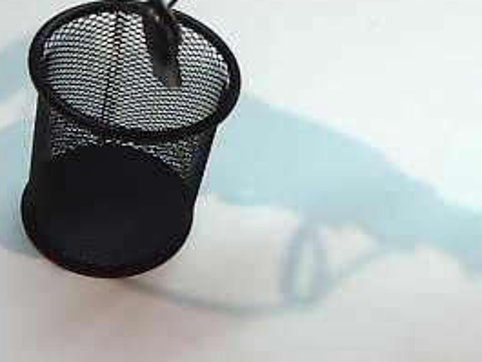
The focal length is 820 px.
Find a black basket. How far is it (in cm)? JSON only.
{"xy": [122, 140], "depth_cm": 33.4}
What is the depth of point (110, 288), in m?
0.38
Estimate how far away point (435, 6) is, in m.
0.66
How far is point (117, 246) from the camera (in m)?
0.39
